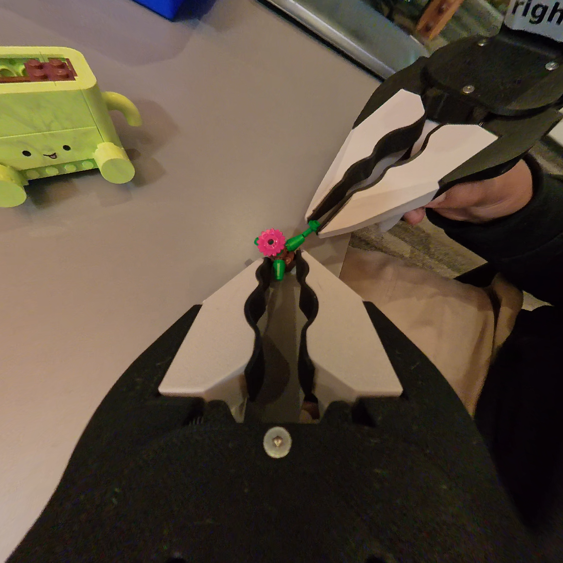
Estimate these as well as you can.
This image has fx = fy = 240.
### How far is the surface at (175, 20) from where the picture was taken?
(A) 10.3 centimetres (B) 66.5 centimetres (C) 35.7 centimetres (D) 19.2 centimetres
D

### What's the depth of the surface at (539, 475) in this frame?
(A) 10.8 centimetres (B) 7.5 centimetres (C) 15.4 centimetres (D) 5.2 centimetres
C

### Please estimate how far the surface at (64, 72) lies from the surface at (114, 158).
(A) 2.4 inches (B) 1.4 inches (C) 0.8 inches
B

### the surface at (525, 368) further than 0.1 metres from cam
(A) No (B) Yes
B

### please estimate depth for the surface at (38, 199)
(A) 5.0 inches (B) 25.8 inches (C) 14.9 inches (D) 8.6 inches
A

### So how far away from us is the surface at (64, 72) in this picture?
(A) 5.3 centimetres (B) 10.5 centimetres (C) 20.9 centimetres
B

